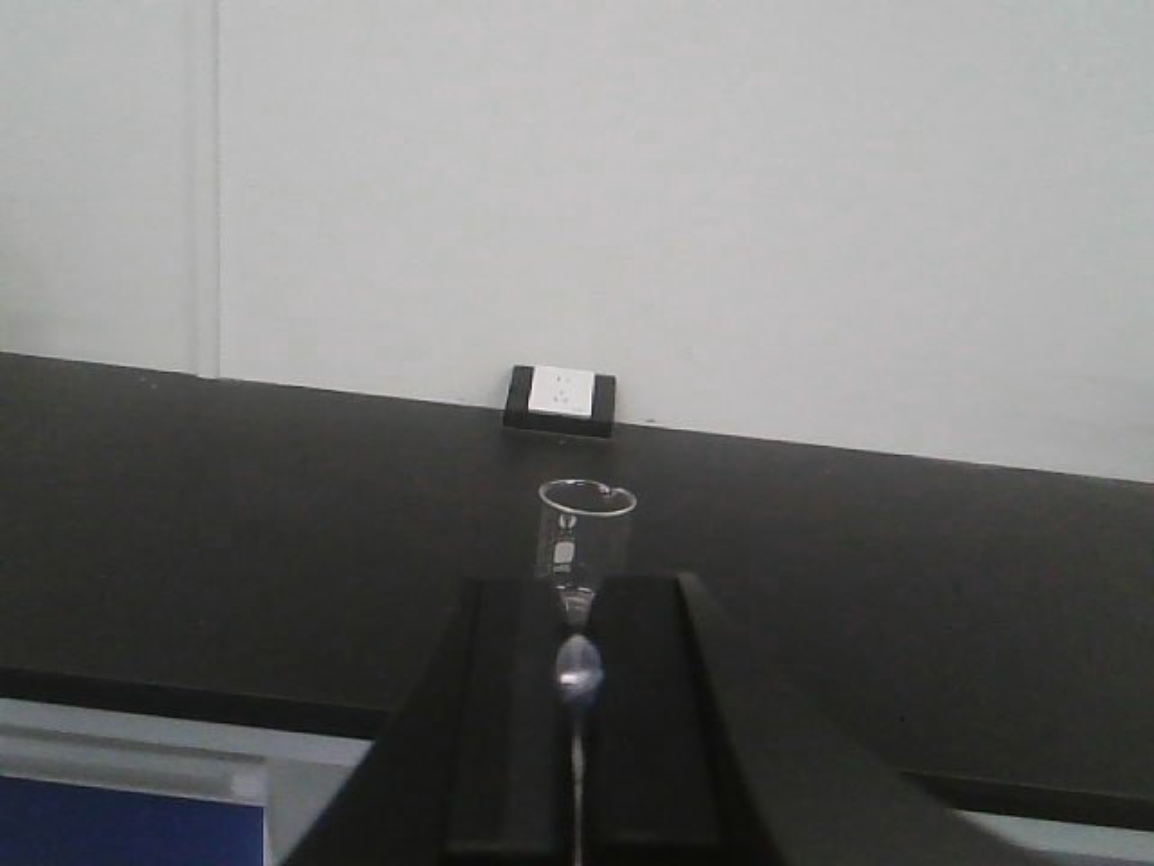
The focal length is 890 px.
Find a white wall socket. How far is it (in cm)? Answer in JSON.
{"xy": [559, 392], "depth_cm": 121.7}
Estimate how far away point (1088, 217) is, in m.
1.18
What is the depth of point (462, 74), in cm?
115.8
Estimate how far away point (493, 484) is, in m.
0.97
